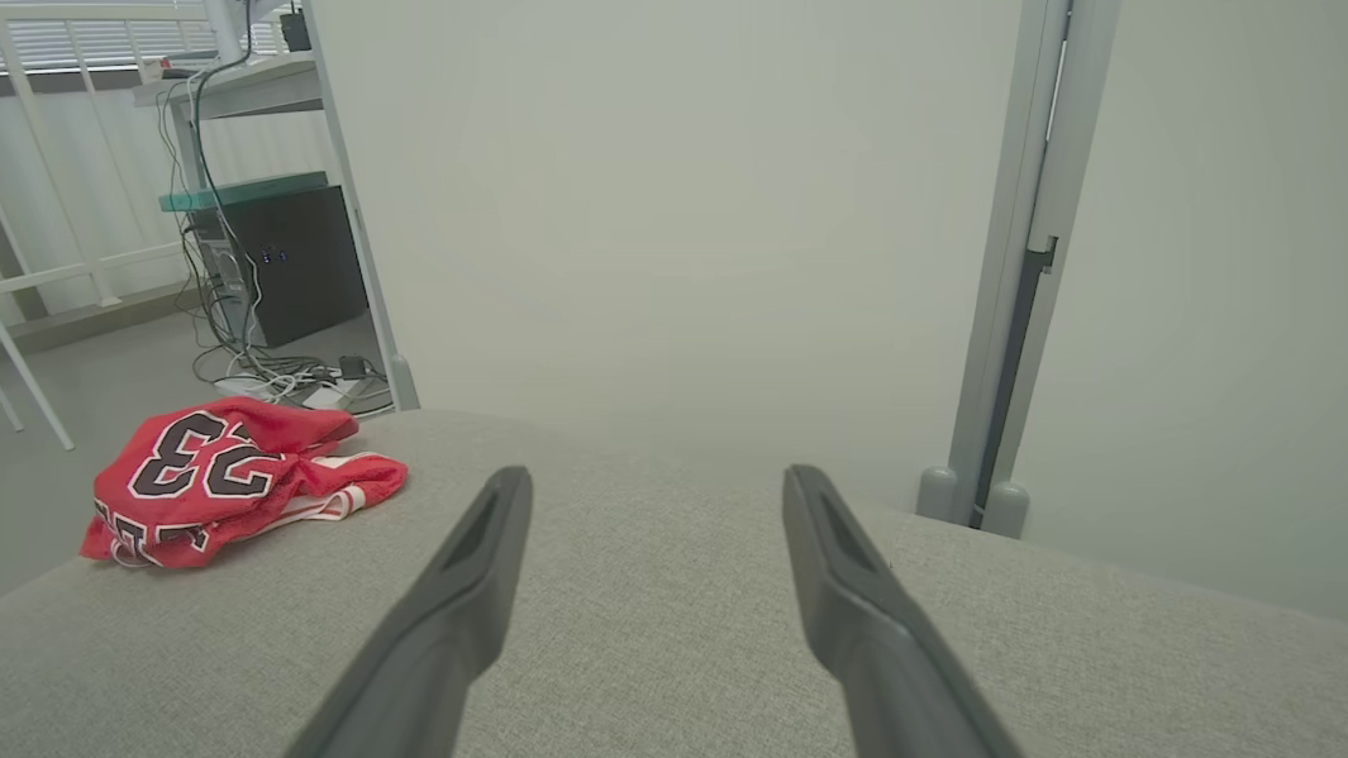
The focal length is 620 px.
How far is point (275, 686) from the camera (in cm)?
32.3
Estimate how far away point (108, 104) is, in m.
2.573
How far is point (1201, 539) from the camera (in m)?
0.599
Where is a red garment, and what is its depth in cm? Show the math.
Location: (227, 472)
Endpoints: (92, 520), (354, 431)
Size in pixels = √((354 − 92)² + (520 − 431)²) = 277 px
Physical size ≈ 20.8 cm
Distance = focal length × physical size ÷ size in pixels = 620 × 20.8 ÷ 277 = 46.6 cm
